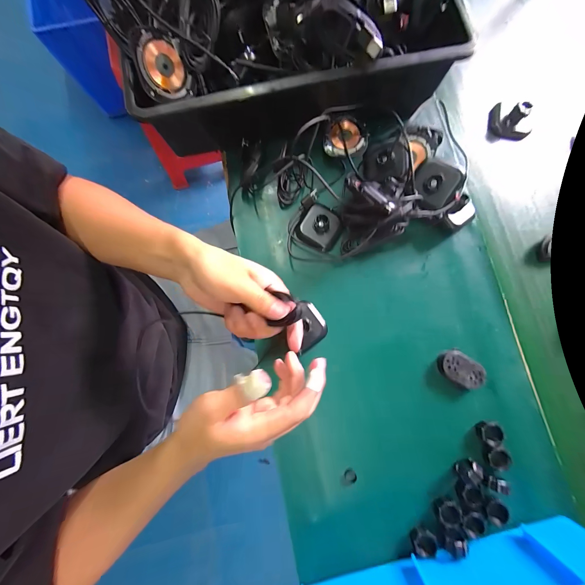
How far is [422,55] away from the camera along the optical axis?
0.281 meters

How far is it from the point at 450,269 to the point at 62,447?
48.7 centimetres

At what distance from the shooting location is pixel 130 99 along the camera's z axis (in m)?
0.279

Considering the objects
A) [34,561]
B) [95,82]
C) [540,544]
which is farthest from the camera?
[95,82]

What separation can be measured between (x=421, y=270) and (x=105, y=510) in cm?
44.6

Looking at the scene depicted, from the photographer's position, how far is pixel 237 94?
0.927 feet

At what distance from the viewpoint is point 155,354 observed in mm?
358

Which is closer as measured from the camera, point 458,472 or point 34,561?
point 34,561

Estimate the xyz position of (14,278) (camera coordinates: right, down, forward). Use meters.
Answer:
(-0.246, -0.012, 0.220)

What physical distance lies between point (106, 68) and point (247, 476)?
1.680 metres

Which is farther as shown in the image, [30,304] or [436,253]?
[436,253]

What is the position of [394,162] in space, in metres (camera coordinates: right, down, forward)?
(0.133, -0.169, 0.324)

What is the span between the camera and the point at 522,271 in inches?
13.69

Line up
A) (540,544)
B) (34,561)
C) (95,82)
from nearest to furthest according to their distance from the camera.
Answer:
(34,561), (540,544), (95,82)

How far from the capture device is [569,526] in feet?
0.909

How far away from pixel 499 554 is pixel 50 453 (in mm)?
470

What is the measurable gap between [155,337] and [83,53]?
1281 millimetres

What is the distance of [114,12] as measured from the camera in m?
0.269

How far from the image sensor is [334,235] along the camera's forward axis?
0.350m

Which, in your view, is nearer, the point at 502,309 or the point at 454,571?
the point at 454,571

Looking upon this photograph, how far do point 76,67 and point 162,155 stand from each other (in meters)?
0.458

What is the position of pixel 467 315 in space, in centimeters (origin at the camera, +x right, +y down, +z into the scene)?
(23.1, 3.1, 32.9)

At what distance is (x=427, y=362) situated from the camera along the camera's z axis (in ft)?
1.065
